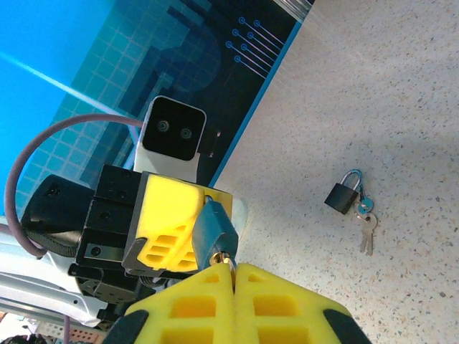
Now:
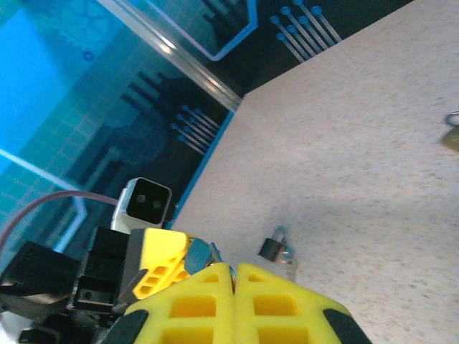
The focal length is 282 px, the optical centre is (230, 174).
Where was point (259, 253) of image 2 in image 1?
[326, 201]
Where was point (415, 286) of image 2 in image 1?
out of view
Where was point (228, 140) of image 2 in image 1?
[292, 59]
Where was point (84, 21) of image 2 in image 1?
out of view
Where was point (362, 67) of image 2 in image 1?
out of view
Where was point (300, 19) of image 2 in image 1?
out of view
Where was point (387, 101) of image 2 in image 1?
out of view
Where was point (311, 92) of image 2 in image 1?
out of view
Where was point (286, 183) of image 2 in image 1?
[368, 111]
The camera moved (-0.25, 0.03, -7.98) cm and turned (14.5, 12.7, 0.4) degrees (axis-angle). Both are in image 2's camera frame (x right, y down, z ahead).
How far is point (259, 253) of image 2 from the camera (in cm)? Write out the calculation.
Same point in image 1: (326, 201)
Lens distortion: small
With the camera's turn undone = (326, 201) rotated by (-14.5, -12.7, -0.4) degrees = (264, 273)
Shift in y = 273 - 253 = 20 px
Pixels from centre = 273 - 174 = 99 px
Depth = (focal length · move down - pixels from centre · move ahead) / shift = (282 · 0.03 - 99 · (-7.98)) / 20 = (8.46 - (-790.02)) / 20 = 798.48 / 20 = 39.9 cm
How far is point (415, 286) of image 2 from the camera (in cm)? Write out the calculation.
Same point in image 1: out of view, so can't triangulate
Depth by eye ≈ 23.4 cm
